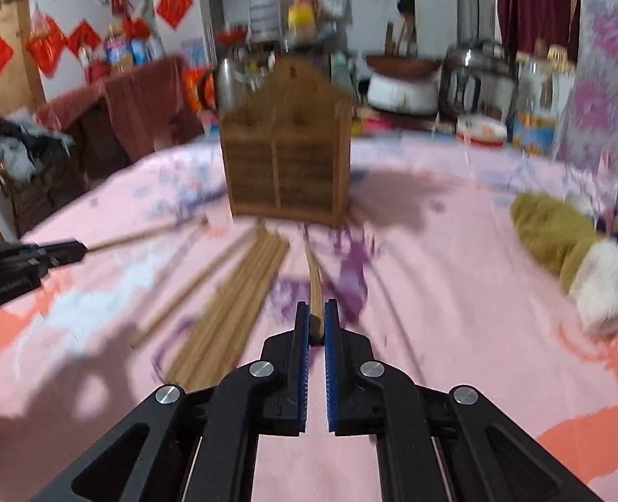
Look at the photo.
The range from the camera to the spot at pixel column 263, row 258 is 301 millimeters.
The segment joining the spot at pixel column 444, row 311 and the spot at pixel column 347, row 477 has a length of 151 millimeters.
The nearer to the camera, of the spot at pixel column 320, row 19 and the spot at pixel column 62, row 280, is the spot at pixel column 62, row 280.
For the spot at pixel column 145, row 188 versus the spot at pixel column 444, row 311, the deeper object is the spot at pixel column 145, row 188.
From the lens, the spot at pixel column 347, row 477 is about 134 millimeters away.
